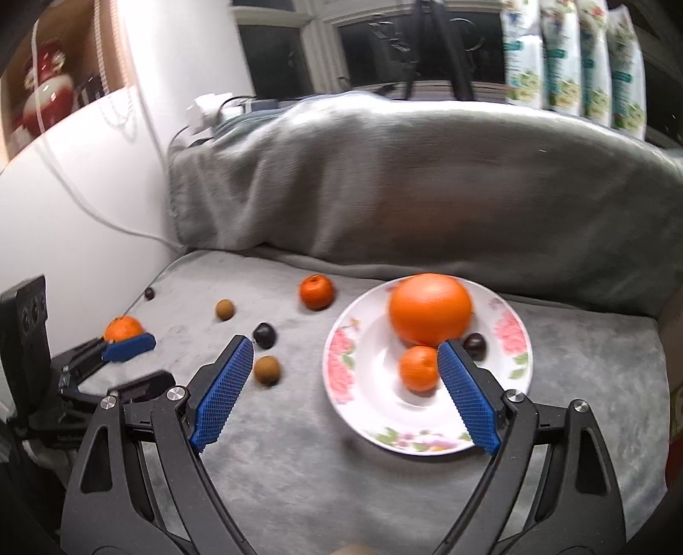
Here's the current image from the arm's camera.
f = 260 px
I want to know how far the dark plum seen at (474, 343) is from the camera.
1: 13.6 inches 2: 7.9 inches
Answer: 2: 7.9 inches
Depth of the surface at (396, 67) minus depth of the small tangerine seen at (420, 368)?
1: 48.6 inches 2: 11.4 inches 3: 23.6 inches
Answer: 3: 23.6 inches
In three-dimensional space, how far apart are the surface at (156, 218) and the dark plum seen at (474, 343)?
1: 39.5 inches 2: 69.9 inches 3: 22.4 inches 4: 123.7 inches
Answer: 3: 22.4 inches
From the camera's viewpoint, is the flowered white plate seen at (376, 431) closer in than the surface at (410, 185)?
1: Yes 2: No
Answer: 1: Yes
